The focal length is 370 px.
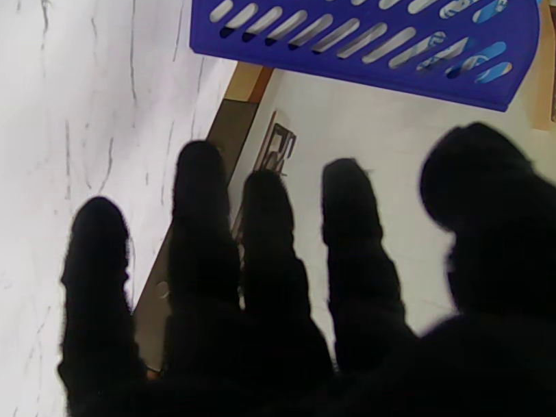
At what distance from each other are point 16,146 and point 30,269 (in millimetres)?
94

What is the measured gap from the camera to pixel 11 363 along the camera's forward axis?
10.05 inches

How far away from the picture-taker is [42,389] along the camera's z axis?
0.31 m

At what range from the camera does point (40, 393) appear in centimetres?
31.1

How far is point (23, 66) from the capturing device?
0.19 meters

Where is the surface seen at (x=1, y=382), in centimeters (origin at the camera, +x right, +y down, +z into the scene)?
(-20.2, 12.8, 25.0)

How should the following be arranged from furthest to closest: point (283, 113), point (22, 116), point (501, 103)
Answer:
point (283, 113) > point (501, 103) > point (22, 116)

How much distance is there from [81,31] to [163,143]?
16.9 cm

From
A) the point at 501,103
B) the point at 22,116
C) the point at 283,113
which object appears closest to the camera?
the point at 22,116

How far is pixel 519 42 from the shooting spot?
0.28 metres

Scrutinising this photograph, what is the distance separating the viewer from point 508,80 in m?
0.29

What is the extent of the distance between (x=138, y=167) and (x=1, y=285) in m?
0.17

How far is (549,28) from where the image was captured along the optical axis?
1.761 feet

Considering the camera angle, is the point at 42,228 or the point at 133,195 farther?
the point at 133,195

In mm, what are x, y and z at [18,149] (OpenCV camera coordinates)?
(-158, -36, 207)

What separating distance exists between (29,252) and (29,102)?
104mm

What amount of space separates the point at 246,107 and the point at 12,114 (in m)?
0.46

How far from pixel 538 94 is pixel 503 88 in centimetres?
29.2

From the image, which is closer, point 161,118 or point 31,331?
point 31,331

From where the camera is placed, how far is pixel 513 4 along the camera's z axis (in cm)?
26.5

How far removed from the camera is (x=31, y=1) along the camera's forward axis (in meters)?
0.19

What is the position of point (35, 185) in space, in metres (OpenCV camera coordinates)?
(-0.162, -0.015, 0.231)
